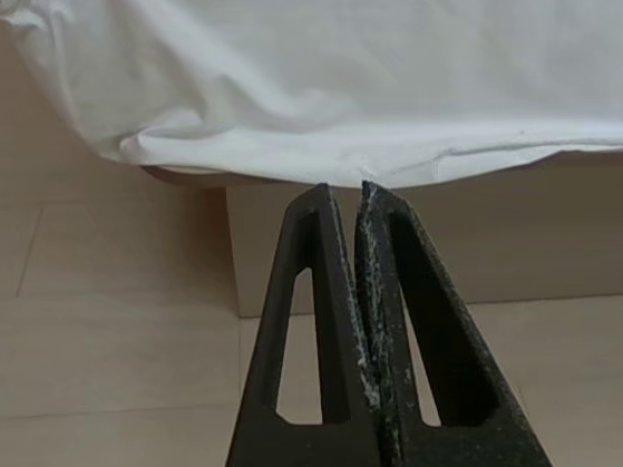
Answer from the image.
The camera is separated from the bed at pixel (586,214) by 34 inches.
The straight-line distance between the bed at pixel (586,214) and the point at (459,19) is 14 inches.
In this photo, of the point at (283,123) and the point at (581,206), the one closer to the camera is the point at (283,123).
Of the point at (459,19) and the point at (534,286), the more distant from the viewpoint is the point at (534,286).
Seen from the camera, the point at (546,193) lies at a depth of 33 inches.
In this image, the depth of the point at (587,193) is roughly 33 inches.
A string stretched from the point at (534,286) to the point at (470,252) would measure 5 inches.
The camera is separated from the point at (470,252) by 35 inches.
